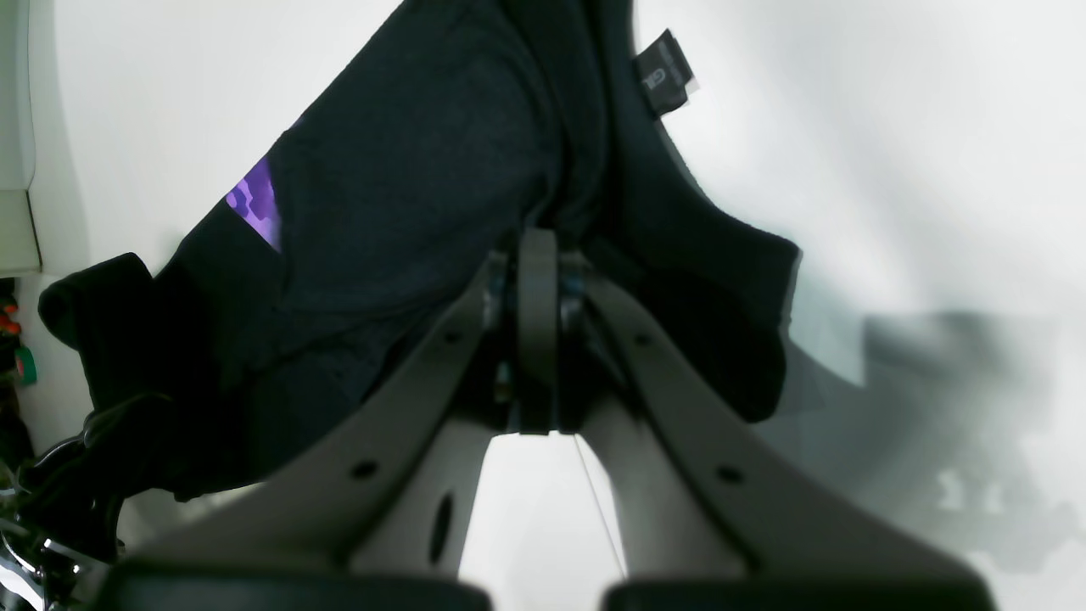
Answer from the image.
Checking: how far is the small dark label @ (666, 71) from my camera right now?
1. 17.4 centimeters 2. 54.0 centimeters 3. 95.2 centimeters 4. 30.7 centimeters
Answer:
1.
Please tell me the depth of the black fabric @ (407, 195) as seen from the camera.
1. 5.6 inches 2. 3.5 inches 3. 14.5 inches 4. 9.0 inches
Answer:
4.
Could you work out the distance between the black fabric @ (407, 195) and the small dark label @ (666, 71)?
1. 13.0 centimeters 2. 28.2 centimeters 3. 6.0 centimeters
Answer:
1.
